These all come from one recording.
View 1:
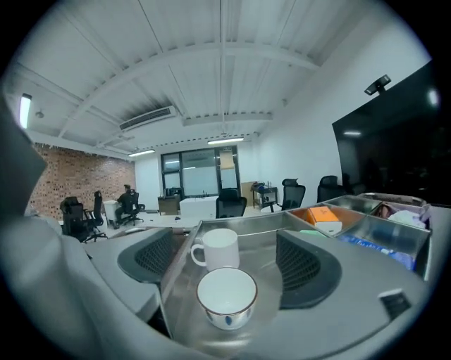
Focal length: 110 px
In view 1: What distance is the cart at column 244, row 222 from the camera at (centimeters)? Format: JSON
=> {"value_cm": 38}
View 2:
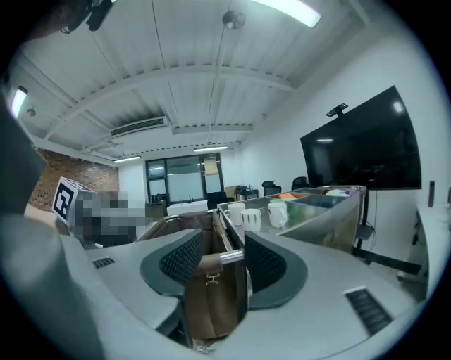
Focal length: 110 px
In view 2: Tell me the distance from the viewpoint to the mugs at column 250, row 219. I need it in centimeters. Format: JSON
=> {"value_cm": 35}
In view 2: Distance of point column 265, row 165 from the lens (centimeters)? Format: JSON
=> {"value_cm": 284}
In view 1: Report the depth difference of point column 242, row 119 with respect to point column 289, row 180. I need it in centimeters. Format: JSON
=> {"value_cm": 85}
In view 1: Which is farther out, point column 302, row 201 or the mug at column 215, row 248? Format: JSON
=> {"value": "point column 302, row 201"}
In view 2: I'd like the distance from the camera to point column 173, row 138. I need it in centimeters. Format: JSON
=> {"value_cm": 335}
